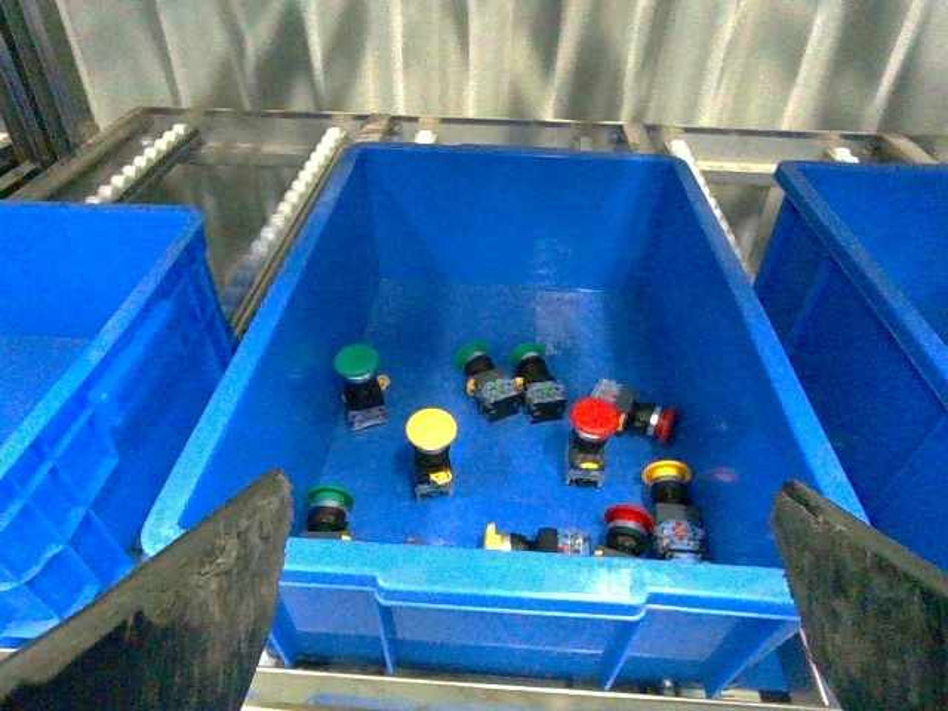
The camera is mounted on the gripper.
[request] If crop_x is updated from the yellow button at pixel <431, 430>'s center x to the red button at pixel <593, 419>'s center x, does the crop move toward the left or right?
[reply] right
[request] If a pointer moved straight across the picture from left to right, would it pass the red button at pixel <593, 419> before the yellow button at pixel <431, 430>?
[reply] no
